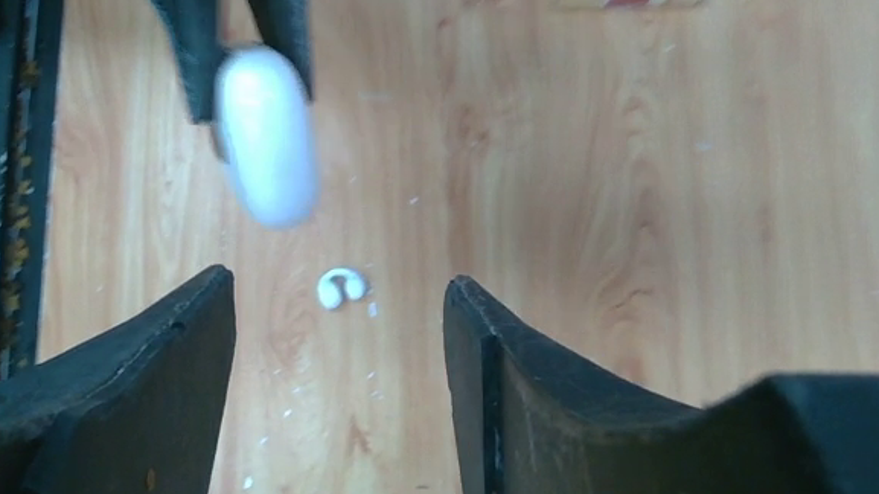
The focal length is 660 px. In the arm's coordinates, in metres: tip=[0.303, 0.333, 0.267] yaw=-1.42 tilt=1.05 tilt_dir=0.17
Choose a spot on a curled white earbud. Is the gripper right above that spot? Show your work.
Curled white earbud: at (340, 285)
Where the gripper would land: (373, 309)
Error right in the image: about -0.019 m
Error up in the image: about 0.014 m
Image right, in the arm's axes = (cos(yaw), sin(yaw)) = (cos(-1.42), sin(-1.42)) = (0.150, -0.989)
Image up, in the arm's axes = (-sin(yaw), cos(yaw)) = (0.989, 0.150)
Move = error right * image right + error up * image up = -0.019 * (0.150, -0.989) + 0.014 * (0.989, 0.150) = (0.011, 0.021) m
New position = tip + move = (0.303, 0.333) + (0.011, 0.021) = (0.314, 0.354) m
Distance to move = sqrt(0.011^2 + 0.021^2) = 0.024 m
Lined up (within 0.02 m)? 0.024 >= 0.02, so no
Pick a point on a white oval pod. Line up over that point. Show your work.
White oval pod: at (264, 122)
Where the gripper would land: (373, 309)
Error right in the image: about -0.020 m
Error up in the image: about 0.042 m
Image right, in the arm's axes = (cos(yaw), sin(yaw)) = (cos(-1.42), sin(-1.42)) = (0.150, -0.989)
Image up, in the arm's axes = (-sin(yaw), cos(yaw)) = (0.989, 0.150)
Move = error right * image right + error up * image up = -0.020 * (0.150, -0.989) + 0.042 * (0.989, 0.150) = (0.039, 0.026) m
New position = tip + move = (0.303, 0.333) + (0.039, 0.026) = (0.342, 0.359) m
Distance to move = sqrt(0.039^2 + 0.026^2) = 0.047 m
Lined up already (within 0.02 m)? 0.047 >= 0.02, so no
